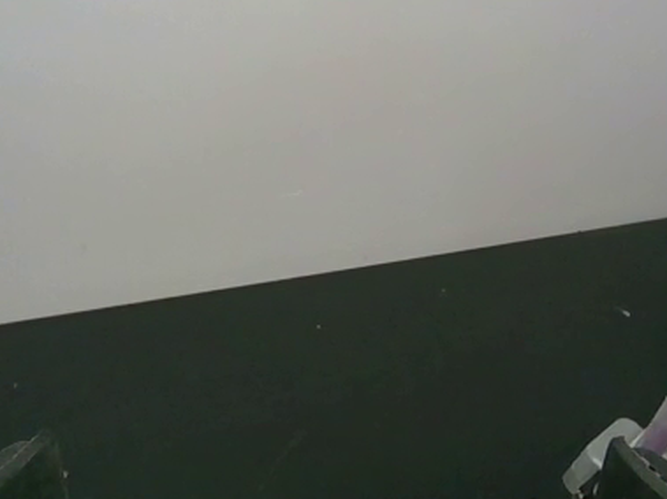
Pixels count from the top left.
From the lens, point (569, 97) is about 736 mm away.
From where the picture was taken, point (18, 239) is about 624 mm away.
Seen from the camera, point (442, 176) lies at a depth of 735 mm.
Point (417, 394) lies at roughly 562 mm from the camera.
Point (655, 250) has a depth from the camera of 771 mm.
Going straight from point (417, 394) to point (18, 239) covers 382 mm.
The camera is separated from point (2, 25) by 533 mm.
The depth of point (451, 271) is 724 mm.
